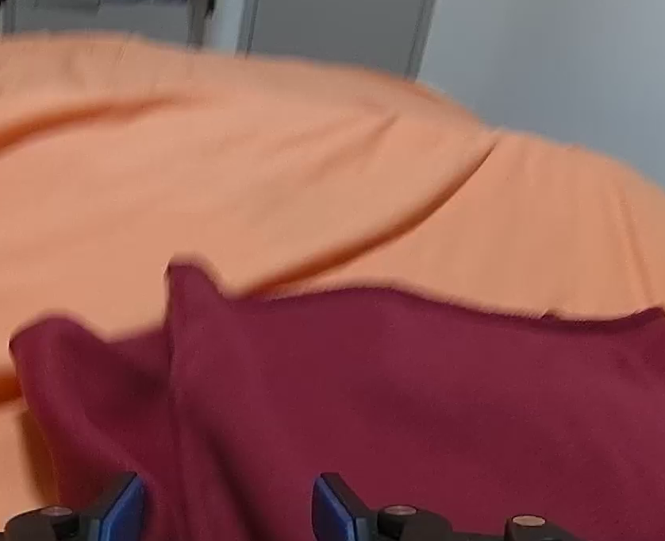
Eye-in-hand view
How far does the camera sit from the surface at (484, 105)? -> 3.10 m.
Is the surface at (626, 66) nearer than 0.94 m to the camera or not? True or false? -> False.
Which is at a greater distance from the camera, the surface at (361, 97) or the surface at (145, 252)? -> The surface at (361, 97).
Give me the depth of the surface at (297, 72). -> 1.48 m.
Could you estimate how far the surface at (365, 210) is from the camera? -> 0.54 m.
